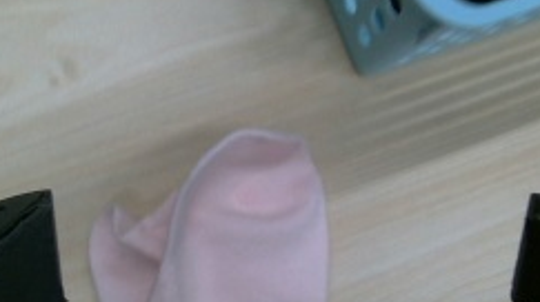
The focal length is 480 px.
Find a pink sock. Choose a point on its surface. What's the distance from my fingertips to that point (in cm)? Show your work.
Where the fingertips would meet: pixel (286, 212), depth ≈ 11.2 cm
Pink sock: pixel (221, 256), depth ≈ 18.8 cm
Ahead = object depth − fingertip depth = 18.8 − 11.2 = 7.6 cm
Right of the fingertips ≈ -1.8 cm
Down from the fingertips ≈ 2.2 cm
Straight-line distance = √(ahead² + right² + down²) = √(7.6² + (-1.8)² + 2.2²) = 8.1 cm
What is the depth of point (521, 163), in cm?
23.1
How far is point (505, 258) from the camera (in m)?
0.225
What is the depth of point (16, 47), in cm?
20.3
